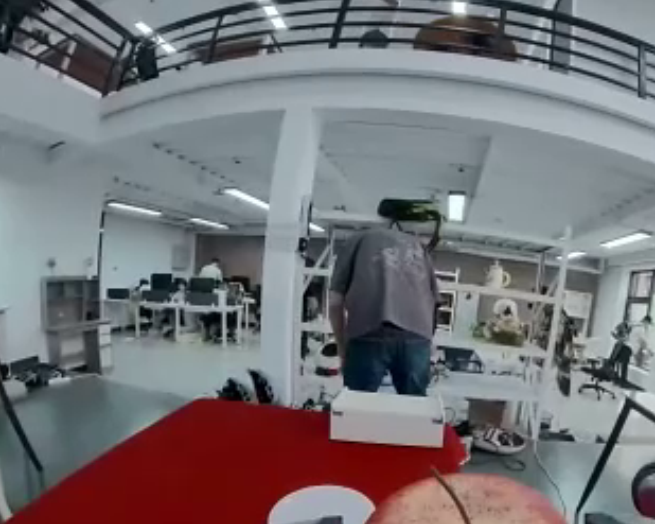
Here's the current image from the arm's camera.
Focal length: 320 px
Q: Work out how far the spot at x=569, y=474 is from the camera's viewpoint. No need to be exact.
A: Approx. 1.3 metres
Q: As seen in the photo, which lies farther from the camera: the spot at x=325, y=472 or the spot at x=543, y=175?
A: The spot at x=543, y=175
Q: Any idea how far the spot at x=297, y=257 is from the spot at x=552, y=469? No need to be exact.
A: Approx. 2.4 metres
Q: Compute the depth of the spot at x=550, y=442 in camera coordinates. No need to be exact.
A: Approx. 1.8 metres
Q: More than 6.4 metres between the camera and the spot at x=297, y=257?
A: No
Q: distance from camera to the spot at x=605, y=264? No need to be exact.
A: Approx. 4.3 metres
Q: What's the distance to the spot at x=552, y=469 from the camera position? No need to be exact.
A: Approx. 1.4 metres
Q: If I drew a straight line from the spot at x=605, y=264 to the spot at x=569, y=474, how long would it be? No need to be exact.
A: Approx. 4.7 metres
